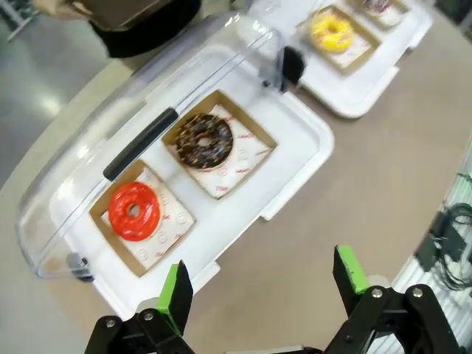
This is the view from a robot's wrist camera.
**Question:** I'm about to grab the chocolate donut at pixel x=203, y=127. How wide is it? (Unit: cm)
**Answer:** That'd be about 9 centimeters.

